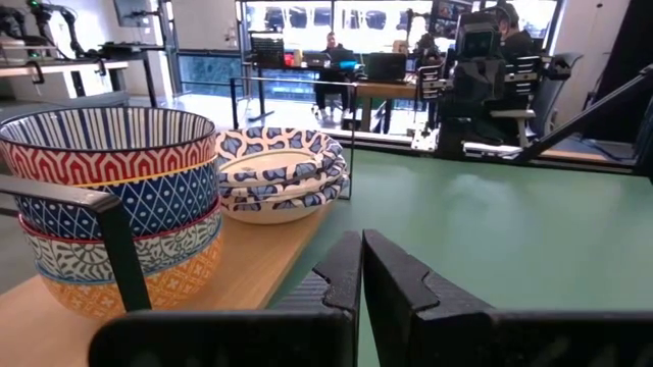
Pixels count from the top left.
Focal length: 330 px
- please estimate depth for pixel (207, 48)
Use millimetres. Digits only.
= 4580
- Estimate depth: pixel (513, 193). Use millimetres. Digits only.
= 571
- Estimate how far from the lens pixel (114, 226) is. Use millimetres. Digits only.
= 128
